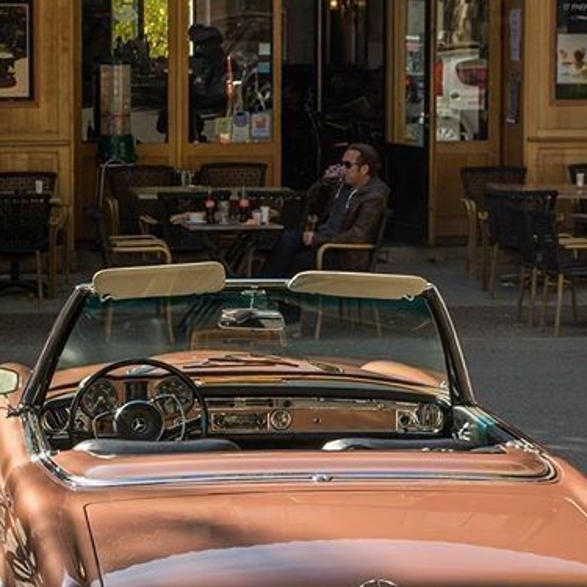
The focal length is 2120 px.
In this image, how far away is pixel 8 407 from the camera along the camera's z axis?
6.31 metres

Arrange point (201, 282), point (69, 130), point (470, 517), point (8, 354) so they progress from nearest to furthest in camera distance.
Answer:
point (470, 517) < point (201, 282) < point (8, 354) < point (69, 130)

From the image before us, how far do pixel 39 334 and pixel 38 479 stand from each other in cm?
969

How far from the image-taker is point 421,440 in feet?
19.3

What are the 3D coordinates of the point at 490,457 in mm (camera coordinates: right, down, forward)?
(511, 426, 5497)

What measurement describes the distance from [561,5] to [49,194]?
224 inches

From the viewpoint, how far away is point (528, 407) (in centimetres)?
1196

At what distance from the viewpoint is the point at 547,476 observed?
535 cm

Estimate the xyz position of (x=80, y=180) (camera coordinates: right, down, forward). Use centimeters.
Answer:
(-194, -103, 1934)

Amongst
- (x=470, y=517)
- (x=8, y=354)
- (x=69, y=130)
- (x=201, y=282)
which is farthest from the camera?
(x=69, y=130)

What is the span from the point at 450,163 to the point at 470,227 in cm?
194

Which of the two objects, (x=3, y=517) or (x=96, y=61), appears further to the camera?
(x=96, y=61)

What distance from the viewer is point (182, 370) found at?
21.2 ft

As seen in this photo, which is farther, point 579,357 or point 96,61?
point 96,61

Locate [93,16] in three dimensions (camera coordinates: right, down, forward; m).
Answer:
(-1.83, -2.52, 19.32)

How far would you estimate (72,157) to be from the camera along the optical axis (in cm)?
1856

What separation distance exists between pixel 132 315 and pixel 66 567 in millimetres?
1846

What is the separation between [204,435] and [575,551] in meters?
1.49

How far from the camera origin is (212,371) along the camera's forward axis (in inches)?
254

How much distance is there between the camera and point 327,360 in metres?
6.64

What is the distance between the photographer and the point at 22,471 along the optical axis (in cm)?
543

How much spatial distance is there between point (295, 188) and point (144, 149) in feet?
5.57
